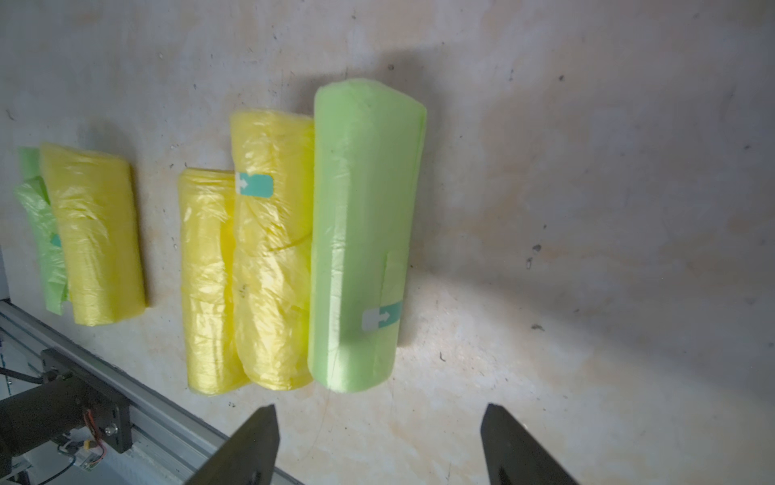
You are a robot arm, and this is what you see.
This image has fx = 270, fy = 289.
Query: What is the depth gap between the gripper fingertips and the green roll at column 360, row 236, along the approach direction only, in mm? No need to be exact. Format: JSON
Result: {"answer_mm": 42}
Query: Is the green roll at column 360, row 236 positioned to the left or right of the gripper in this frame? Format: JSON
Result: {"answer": "left"}
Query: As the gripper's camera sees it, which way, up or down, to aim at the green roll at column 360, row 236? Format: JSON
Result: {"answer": "up"}
